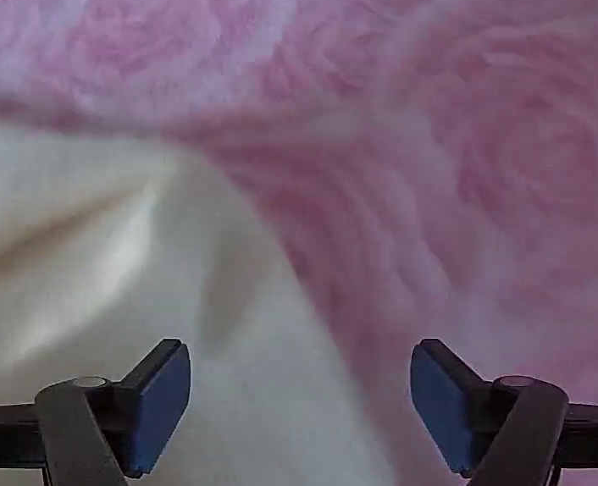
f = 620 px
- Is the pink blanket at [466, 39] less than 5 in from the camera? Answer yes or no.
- No.
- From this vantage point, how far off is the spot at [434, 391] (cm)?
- I'd say 11.1 cm.
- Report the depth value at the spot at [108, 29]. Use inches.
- 9.3 in.
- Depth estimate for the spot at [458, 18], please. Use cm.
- That's 23.2 cm.
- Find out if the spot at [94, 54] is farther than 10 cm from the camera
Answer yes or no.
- Yes.
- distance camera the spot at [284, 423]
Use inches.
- Around 6.1 in.
